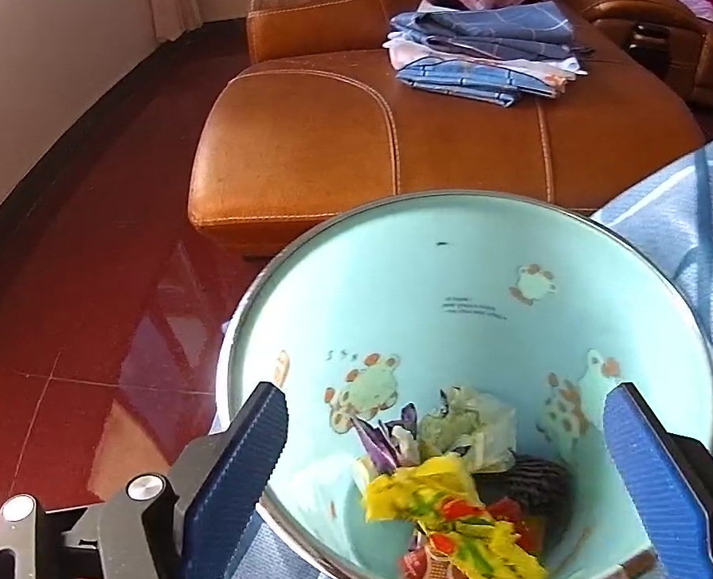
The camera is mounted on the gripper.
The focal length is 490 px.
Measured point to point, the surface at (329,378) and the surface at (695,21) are 1.909 meters apart.
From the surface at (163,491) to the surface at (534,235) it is 0.248 meters.
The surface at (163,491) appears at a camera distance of 0.076 meters.
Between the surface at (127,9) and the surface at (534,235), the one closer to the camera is the surface at (534,235).
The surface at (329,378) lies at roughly 0.313 meters from the camera.
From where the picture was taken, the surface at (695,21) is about 1.305 meters away.
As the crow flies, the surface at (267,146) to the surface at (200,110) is 1.199 meters.
